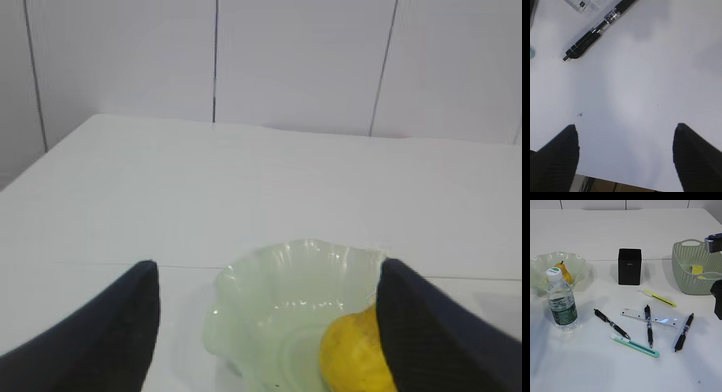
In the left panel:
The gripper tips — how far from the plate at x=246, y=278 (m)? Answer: 0.247 metres
